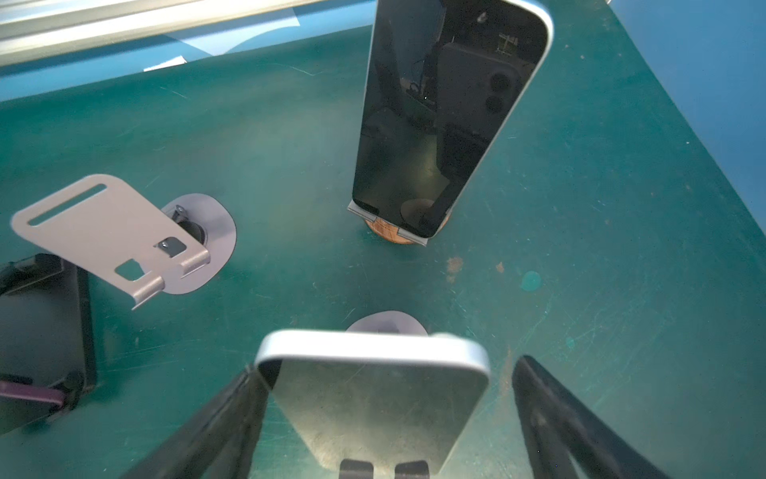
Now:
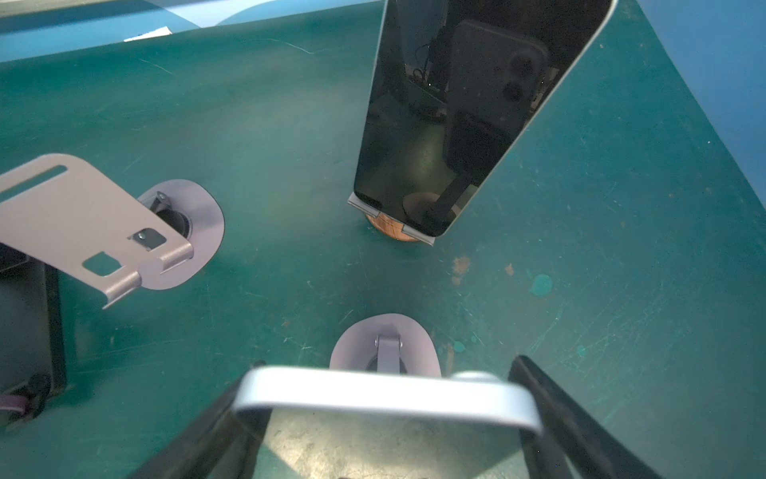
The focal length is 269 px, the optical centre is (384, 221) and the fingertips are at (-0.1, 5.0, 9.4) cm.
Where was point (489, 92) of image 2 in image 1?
[473, 105]
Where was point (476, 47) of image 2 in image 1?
[459, 66]
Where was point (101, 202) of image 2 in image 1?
[133, 215]
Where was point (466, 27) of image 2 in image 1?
[448, 50]
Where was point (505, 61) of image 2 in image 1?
[485, 78]
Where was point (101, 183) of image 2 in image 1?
[133, 197]
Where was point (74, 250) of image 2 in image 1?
[109, 257]
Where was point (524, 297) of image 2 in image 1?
[515, 293]
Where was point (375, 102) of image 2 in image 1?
[373, 117]
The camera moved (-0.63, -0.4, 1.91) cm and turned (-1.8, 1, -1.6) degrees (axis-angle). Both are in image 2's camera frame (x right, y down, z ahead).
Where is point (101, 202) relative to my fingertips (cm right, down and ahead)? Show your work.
In image 1: (133, 215)
Lens distortion: small
With the camera's turn undone = (133, 215) rotated by (1.8, -1, 1.6) degrees = (124, 199)
Shift in x = 124 - 101 = 23 px
Pixels from centre = 124 - 384 = -260 px
Depth = (focal length · move right - pixels from centre · move ahead) / shift = (269 · (-0.63) - (-260) · 1.91) / 23 = (-169.47 - (-496.6)) / 23 = 327.13 / 23 = 14.2 cm
Right of the camera = (x - centre x) · depth / focal length = (101 - 384) · 14.2 / 269 = -14.9 cm
Down from the camera = (y - centre y) · depth / focal length = (202 - 221) · 14.2 / 269 = -1.0 cm
From the fingertips = (right, down, depth) - fingertips = (-14.9, -1.0, 14.2) - (-0.1, 5.0, 9.4) = (-14.8, -6.0, 4.8) cm
If I closed now, would that point be between the fingertips? no
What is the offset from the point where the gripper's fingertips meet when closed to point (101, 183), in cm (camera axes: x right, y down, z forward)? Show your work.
In image 1: (133, 197)
Lens distortion: small
With the camera's turn undone = (133, 197) rotated by (1.8, -1, 1.6) degrees = (124, 181)
Shift in x = 124 - 101 = 23 px
Pixels from centre = 124 - 384 = -260 px
Depth = (focal length · move right - pixels from centre · move ahead) / shift = (269 · (-0.63) - (-260) · 1.91) / 23 = (-169.47 - (-496.6)) / 23 = 327.13 / 23 = 14.2 cm
Right of the camera ≈ -15.1 cm
Down from the camera ≈ -1.9 cm
From the fingertips = (right, down, depth) - fingertips = (-15.1, -1.9, 14.2) - (-0.1, 5.0, 9.4) = (-15.0, -6.9, 4.8) cm
If I closed now, would that point be between the fingertips? no
